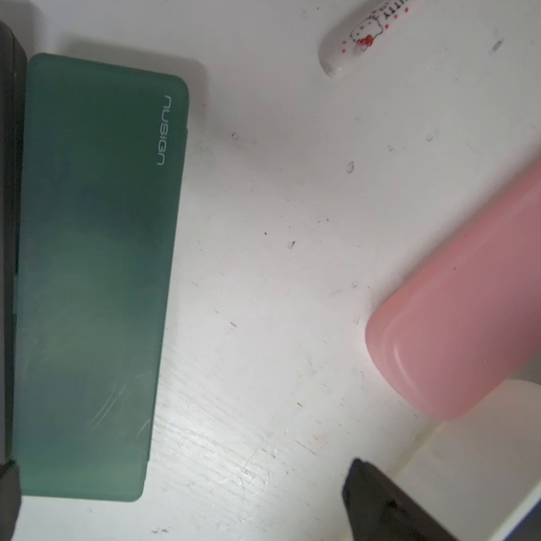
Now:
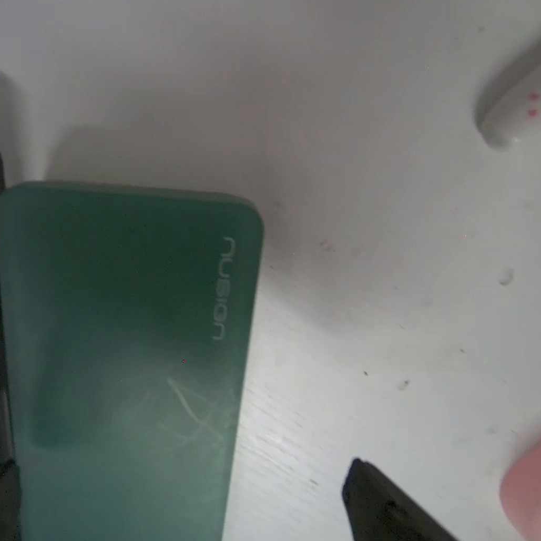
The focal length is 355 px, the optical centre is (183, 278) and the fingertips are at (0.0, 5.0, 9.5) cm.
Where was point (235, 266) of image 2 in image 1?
[172, 115]
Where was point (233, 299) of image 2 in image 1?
[170, 138]
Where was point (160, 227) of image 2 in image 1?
[127, 86]
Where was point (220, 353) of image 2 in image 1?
[161, 175]
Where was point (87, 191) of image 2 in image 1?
[84, 60]
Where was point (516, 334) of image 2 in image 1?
[360, 209]
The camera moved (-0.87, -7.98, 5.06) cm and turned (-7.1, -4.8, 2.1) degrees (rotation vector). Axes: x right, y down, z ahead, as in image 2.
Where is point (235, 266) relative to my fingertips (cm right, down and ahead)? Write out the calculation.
Match in image 1: (172, 115)
Lens distortion: small, but non-square pixels can throw off triangulation
Estimated depth ≈ 9.1 cm
Right of the camera = (x - centre x) * depth / focal length = (235 - 183) * 9.1 / 355 = 1.3 cm
Down from the camera = (y - centre y) * depth / focal length = (266 - 278) * 9.1 / 355 = -0.3 cm
From the fingertips = (right, down, depth) - fingertips = (1.3, -0.3, 9.1) - (0.0, 5.0, 9.5) = (1.3, -5.3, -0.4) cm
Between the fingers? no
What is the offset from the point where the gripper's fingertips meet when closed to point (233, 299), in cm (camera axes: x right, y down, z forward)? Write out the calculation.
Match in image 1: (170, 138)
Lens distortion: small, but non-square pixels can throw off triangulation
Estimated depth ≈ 9.4 cm
Right of the camera = (x - centre x) * depth / focal length = (233 - 183) * 9.4 / 355 = 1.3 cm
Down from the camera = (y - centre y) * depth / focal length = (299 - 278) * 9.4 / 355 = 0.6 cm
From the fingertips = (right, down, depth) - fingertips = (1.3, 0.6, 9.4) - (0.0, 5.0, 9.5) = (1.3, -4.4, -0.1) cm
Between the fingers? no
